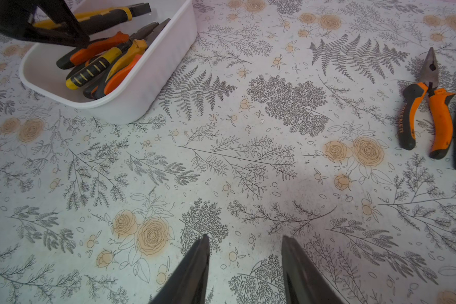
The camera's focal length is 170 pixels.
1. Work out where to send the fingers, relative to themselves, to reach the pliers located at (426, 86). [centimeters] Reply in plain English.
24.8 cm to the right, 5.6 cm up and 18.8 cm forward to reach the pliers located at (426, 86).
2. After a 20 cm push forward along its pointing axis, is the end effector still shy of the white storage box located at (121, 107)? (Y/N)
N.
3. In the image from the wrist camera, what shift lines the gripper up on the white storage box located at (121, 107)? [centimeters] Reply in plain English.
Jog 15.5 cm to the left and 3.6 cm up.
